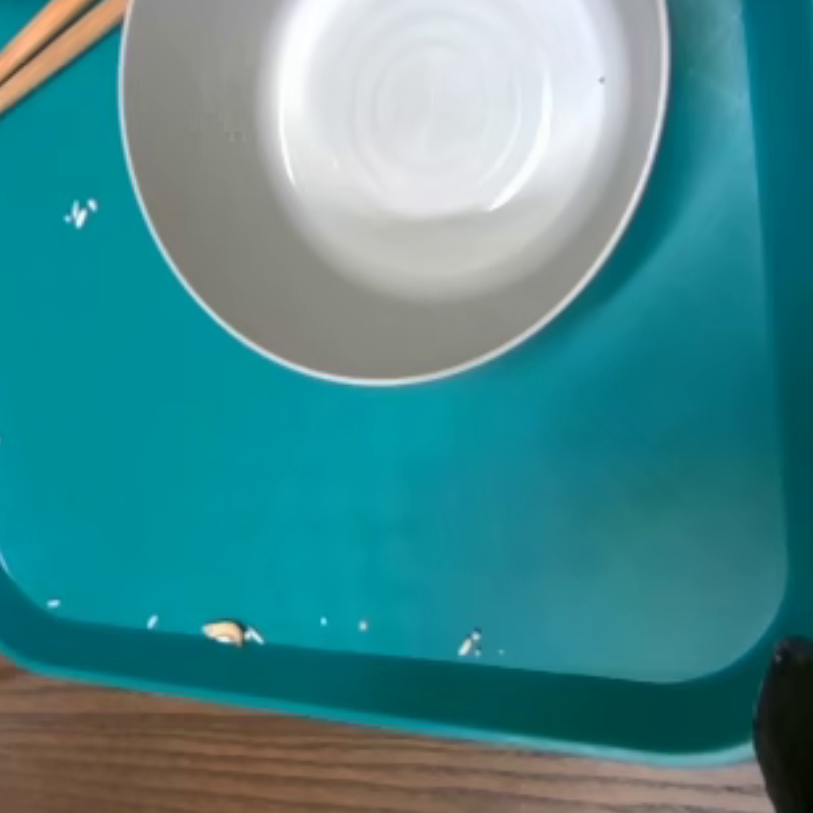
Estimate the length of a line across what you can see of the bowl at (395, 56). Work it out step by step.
Physical span ≈ 12.4 cm
Edges: (124, 140), (656, 140)
Apparent span = 656 - 124 = 532 px
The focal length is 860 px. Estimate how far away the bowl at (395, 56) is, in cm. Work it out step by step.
Depth = focal length * physical span / apparent span = 860 * 12.4 / 532 = 20.0 cm
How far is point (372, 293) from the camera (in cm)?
22.4
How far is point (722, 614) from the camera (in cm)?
20.6
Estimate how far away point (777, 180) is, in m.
0.181
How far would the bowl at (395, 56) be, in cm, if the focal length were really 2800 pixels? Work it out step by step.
Depth = focal length * physical span / apparent span = 2800 * 12.4 / 532 = 65.3 cm
